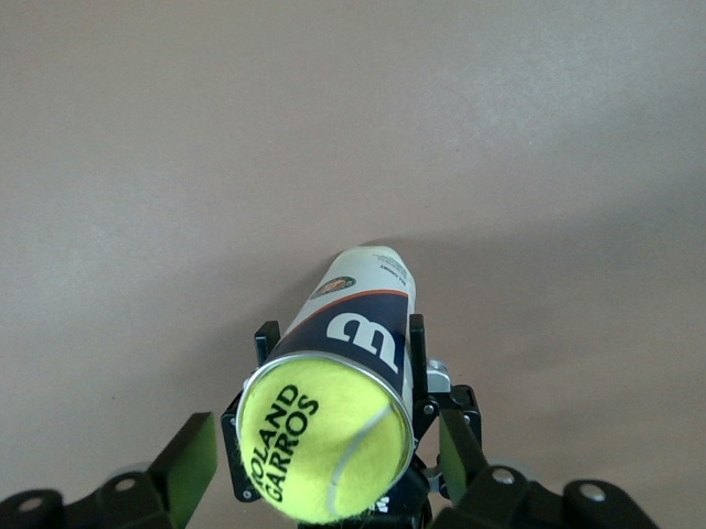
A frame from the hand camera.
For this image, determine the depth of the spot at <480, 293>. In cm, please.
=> 38 centimeters from the camera.
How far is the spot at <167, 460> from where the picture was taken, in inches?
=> 5 inches, roughly.
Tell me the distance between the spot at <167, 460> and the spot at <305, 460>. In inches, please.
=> About 2 inches apart.
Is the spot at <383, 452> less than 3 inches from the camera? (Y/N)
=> N
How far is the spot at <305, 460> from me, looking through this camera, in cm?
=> Roughly 15 centimeters.
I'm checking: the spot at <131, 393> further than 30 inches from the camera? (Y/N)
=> N
